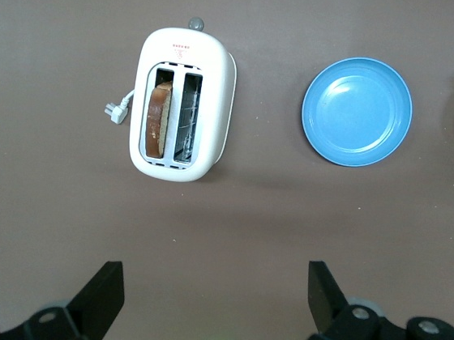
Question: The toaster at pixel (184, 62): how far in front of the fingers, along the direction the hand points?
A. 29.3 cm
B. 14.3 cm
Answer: A

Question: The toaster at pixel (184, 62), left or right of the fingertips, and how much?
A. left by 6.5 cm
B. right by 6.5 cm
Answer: A

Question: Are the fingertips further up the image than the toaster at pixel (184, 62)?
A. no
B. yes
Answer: A

